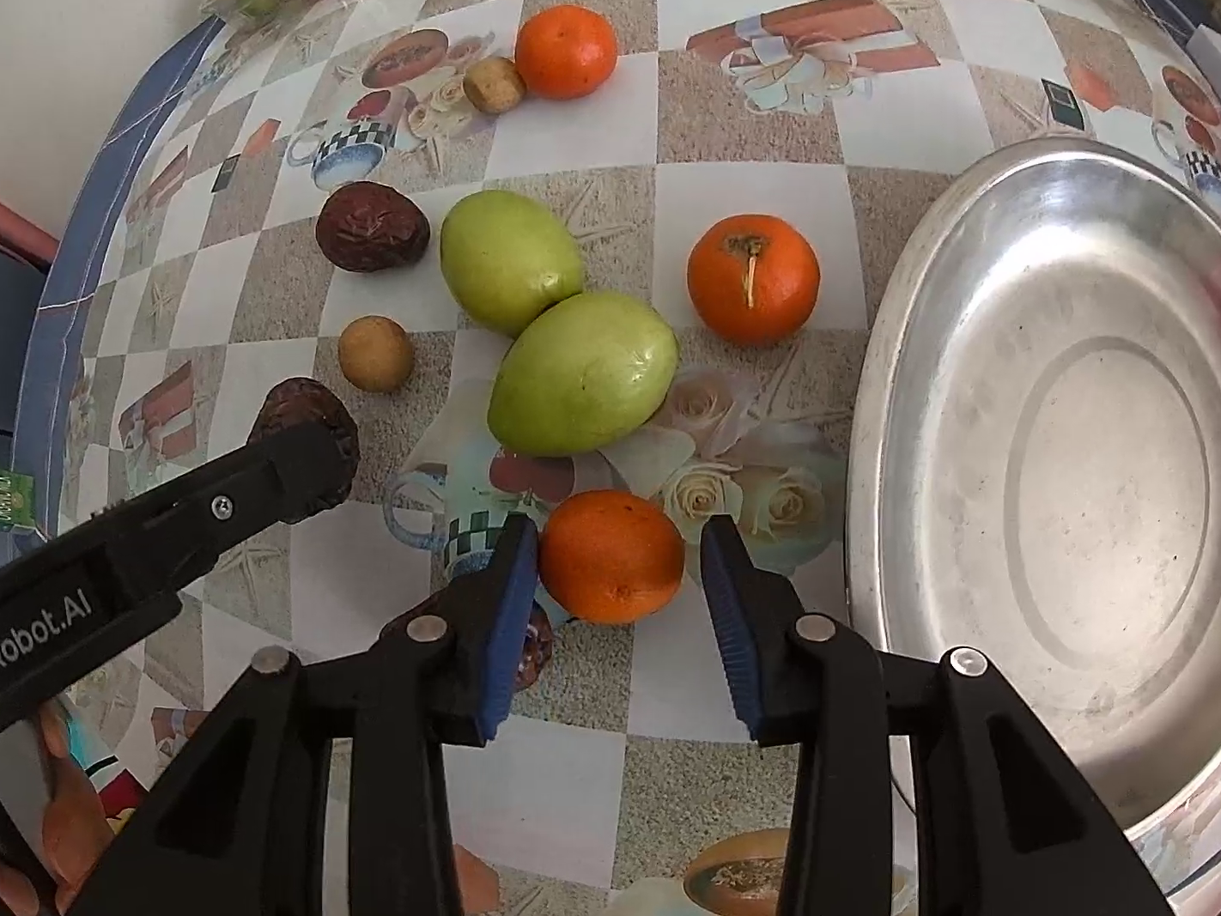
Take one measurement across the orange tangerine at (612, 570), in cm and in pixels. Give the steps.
True size ≈ 3.1 cm
Endpoints: (612, 489), (612, 625)
Size in the image = 625 - 489 = 136 px
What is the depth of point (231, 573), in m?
0.171
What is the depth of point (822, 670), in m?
0.065
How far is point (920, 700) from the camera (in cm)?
6.2
